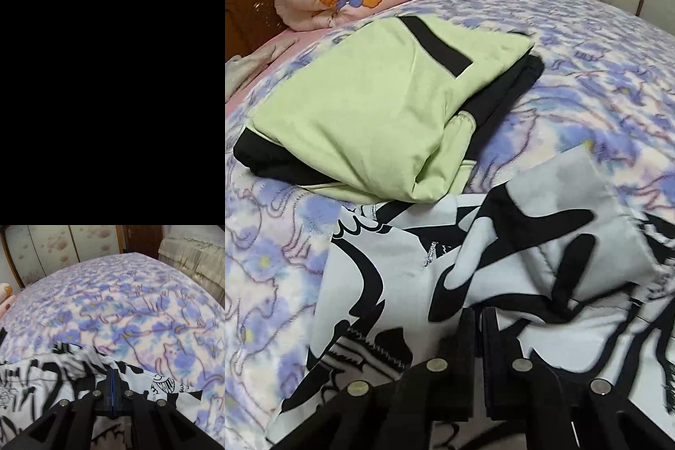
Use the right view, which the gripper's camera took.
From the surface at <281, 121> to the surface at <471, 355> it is 10 in.
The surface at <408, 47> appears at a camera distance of 9 in.
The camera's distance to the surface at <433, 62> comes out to 9 in.
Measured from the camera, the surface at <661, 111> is 10 in away.
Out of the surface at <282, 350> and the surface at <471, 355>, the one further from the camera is the surface at <282, 350>.
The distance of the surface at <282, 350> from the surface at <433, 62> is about 12 in.
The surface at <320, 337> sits 6 in from the camera.
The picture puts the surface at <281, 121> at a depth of 7 in.
